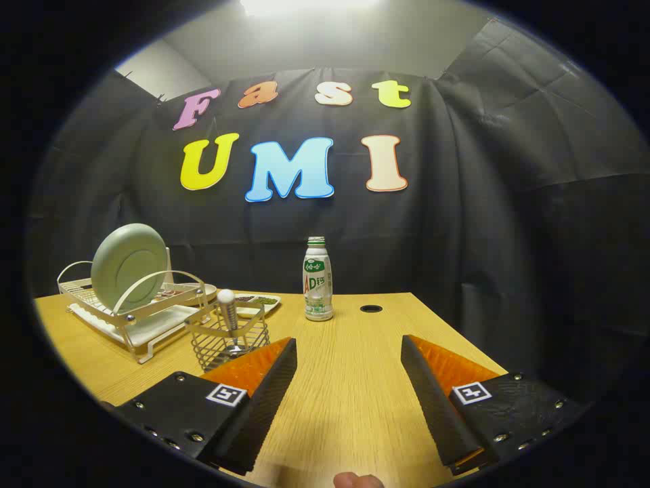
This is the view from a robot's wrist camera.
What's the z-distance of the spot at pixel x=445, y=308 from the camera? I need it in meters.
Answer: The spot at pixel x=445, y=308 has a depth from the camera of 0.726 m.
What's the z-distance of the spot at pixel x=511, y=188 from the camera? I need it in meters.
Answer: The spot at pixel x=511, y=188 has a depth from the camera of 0.521 m.
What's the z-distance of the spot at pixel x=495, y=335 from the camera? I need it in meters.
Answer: The spot at pixel x=495, y=335 has a depth from the camera of 0.508 m.
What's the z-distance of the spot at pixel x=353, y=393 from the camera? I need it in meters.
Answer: The spot at pixel x=353, y=393 has a depth from the camera of 0.189 m.
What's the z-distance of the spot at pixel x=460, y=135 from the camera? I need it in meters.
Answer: The spot at pixel x=460, y=135 has a depth from the camera of 0.714 m.
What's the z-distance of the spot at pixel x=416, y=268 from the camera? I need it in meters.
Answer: The spot at pixel x=416, y=268 has a depth from the camera of 0.777 m.
